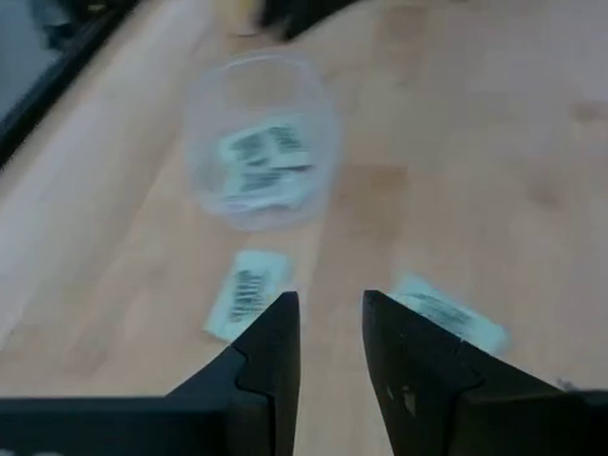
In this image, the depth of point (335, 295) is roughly 24.1 centimetres.
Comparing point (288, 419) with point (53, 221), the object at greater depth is point (53, 221).
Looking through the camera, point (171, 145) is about 33.8 centimetres away.
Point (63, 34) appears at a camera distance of 137.4 centimetres.
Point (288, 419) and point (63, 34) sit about 168.9 centimetres from each other.
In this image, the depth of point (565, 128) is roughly 28.7 centimetres.
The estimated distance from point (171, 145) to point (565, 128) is 29.5 centimetres.
